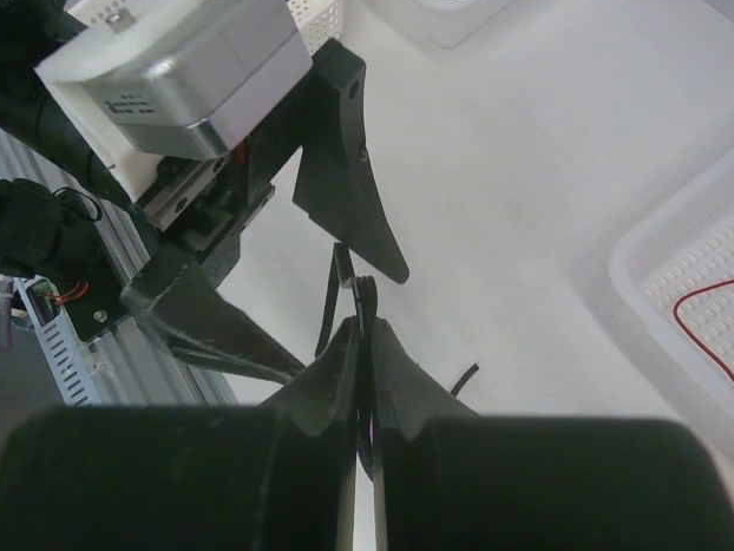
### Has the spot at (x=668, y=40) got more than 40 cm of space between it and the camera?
yes

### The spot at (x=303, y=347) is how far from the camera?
48.7 cm

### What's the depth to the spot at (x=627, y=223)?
48.0 cm

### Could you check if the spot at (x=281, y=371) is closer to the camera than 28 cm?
yes

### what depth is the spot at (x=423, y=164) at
53.4 cm

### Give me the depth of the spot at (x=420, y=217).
51.4 cm

